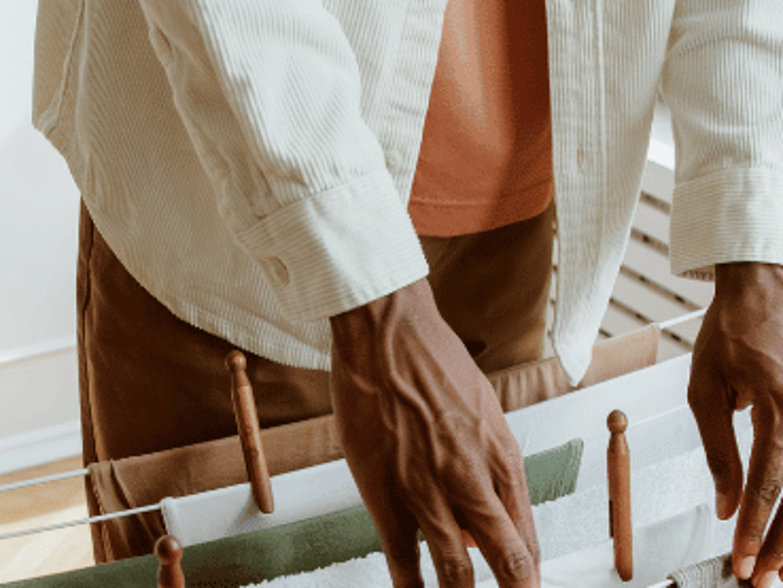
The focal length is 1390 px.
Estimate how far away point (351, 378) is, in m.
0.80
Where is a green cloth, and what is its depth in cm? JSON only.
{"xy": [228, 559], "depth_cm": 93.3}
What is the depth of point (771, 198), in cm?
97.7
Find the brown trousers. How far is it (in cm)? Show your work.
Position in the image: (189, 361)
Edges: (83, 383), (550, 281)
Size in the image = sqrt((550 - 83)^2 + (383 - 281)^2) = 478 px
True size: about 39.9 cm
Distance from the camera = focal length * true size / size in the image = 1390 * 39.9 / 478 = 116.0 cm
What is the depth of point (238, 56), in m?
0.78
